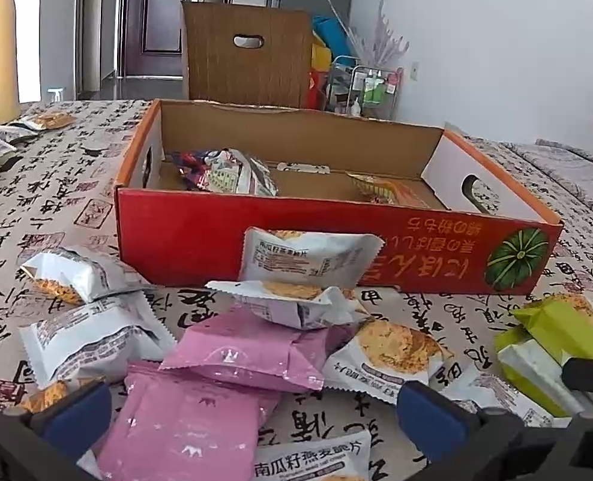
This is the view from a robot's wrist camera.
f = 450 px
Give me the depth of the point at column 496, row 283. -> roughly 33.1cm
When you look at this picture and think about how far things are from the camera, which would you say is nearer, the point at column 26, row 330 or the point at column 116, row 47? -> the point at column 26, row 330
In this image, which is closer: the point at column 556, row 279 or the point at column 39, row 12? -> the point at column 556, row 279
